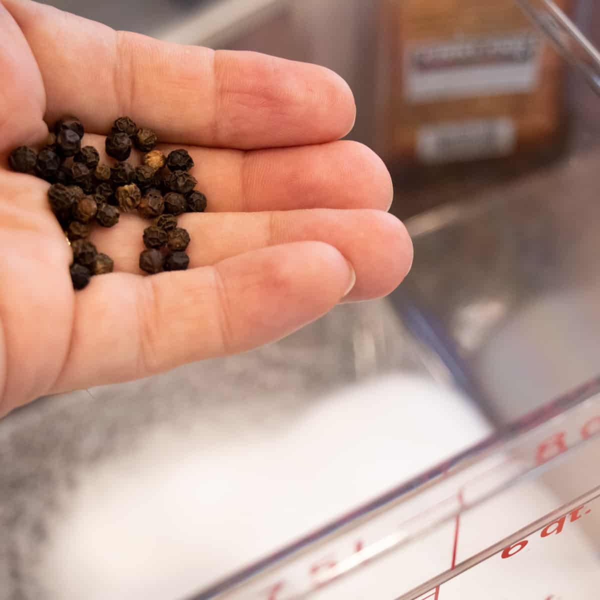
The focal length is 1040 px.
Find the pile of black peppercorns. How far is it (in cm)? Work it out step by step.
Position in the image: (114, 194)
Edges: (19, 147), (188, 233)
Apparent span = √((188 − 19)² + (233 − 147)²) = 190 px
Physical span ≈ 3.6 cm
Distance from the camera = focal length × physical span / apparent span = 1040 × 3.6 / 190 = 19.7 cm
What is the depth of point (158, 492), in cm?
24.8
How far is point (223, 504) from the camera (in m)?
0.246
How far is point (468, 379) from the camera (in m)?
0.268
